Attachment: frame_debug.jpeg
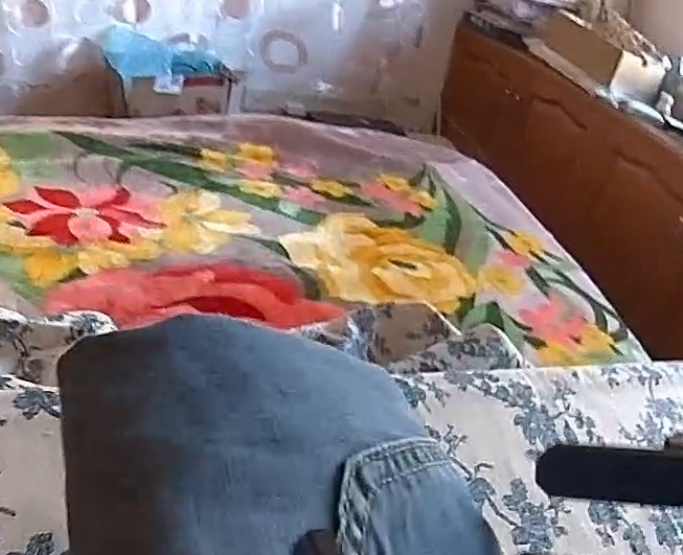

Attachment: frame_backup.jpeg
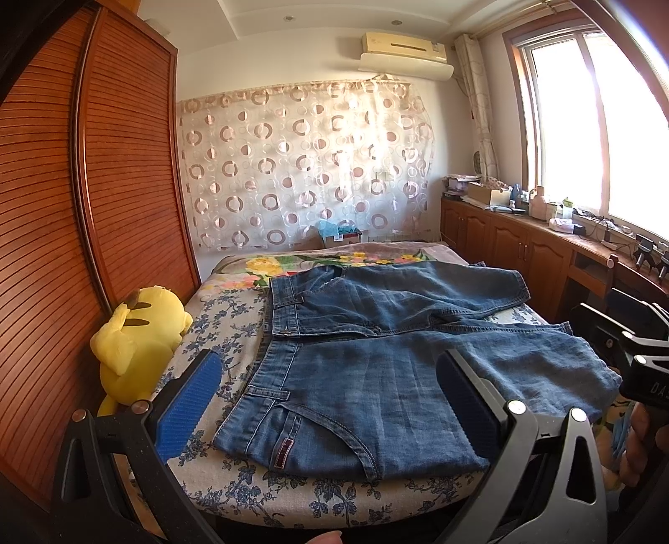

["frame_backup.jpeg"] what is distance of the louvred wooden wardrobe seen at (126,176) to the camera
26.2in
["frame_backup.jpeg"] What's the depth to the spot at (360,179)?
79.7in
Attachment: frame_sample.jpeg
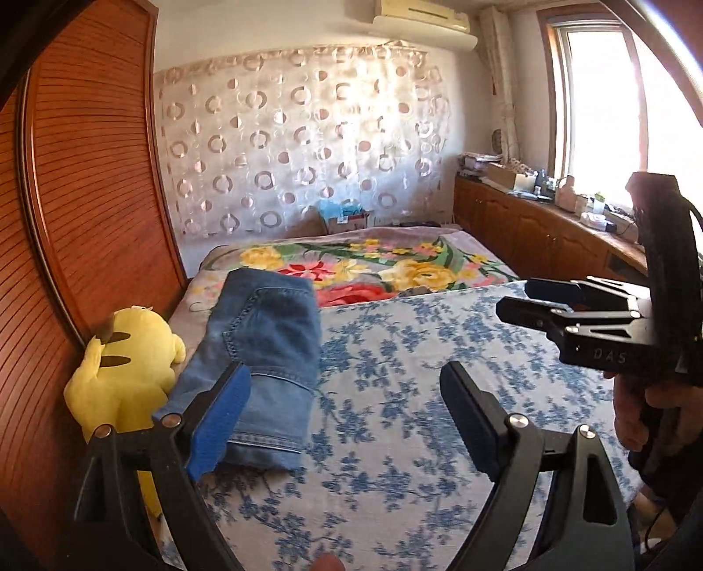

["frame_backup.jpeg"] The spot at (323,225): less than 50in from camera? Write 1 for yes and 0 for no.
0
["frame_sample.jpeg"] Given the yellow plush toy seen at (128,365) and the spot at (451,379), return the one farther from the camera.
The yellow plush toy seen at (128,365)
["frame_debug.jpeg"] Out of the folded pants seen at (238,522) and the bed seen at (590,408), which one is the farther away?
The bed
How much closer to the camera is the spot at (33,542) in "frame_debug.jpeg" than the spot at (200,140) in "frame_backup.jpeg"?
60.0in
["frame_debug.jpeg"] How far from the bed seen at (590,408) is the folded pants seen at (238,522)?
12.1in
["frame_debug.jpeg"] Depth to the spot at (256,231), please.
38.0in
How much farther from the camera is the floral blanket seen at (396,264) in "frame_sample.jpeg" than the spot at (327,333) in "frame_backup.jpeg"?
30.0in
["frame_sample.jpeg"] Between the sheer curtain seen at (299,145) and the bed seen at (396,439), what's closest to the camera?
The bed
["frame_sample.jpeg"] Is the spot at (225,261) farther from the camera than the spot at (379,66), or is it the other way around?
The spot at (379,66)
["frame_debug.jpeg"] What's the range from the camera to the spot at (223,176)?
42.8in
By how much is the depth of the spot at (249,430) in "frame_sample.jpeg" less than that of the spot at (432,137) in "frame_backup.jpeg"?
67.0in
